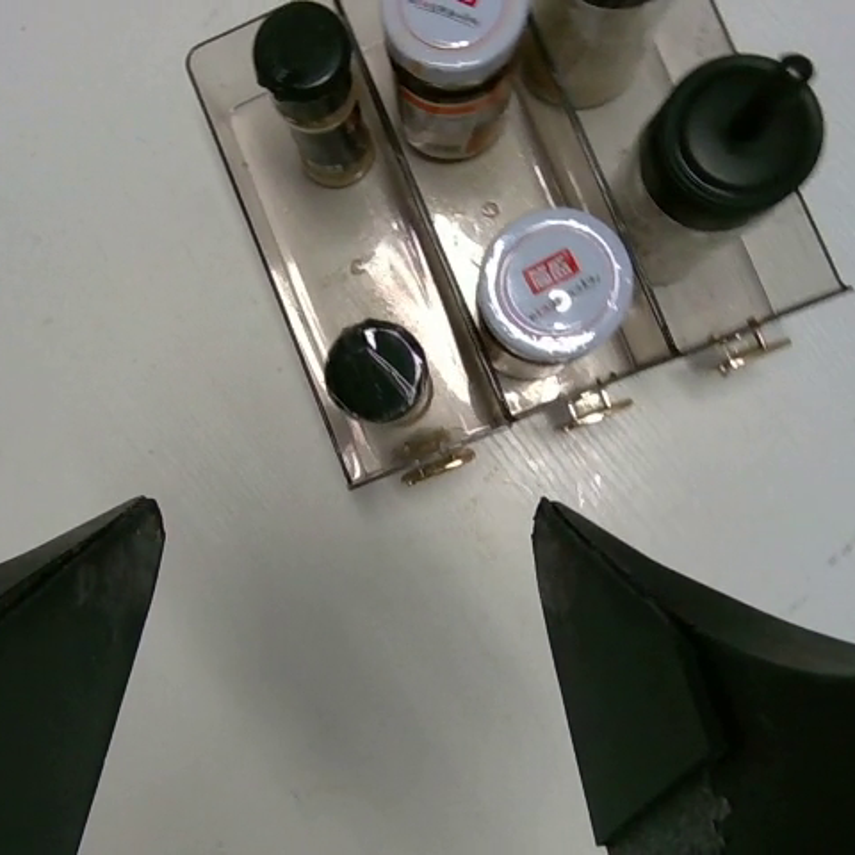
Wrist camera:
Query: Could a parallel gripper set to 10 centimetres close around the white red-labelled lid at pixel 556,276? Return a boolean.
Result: true
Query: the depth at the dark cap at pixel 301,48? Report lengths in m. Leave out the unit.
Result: 0.278
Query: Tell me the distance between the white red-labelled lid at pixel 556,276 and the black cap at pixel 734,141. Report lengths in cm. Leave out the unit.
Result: 8.1
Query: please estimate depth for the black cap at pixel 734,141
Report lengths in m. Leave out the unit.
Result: 0.260
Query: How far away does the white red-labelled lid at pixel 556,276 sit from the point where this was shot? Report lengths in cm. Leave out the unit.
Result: 27.9
